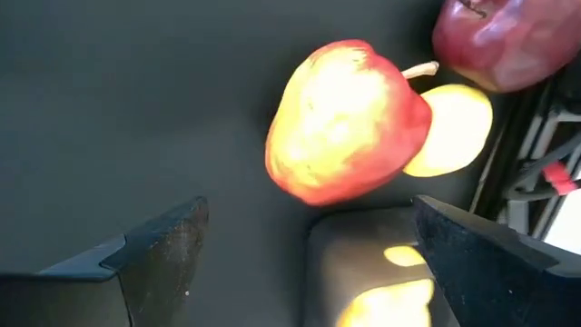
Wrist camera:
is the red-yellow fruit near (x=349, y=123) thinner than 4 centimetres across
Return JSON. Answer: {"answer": false}
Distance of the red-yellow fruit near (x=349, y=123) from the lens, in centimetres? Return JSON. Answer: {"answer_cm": 13.9}
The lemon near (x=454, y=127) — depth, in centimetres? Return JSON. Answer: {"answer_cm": 18.7}
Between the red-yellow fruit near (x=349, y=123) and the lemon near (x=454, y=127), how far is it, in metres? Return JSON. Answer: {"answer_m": 0.091}
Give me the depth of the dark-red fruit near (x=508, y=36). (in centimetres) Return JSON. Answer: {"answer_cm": 16.6}
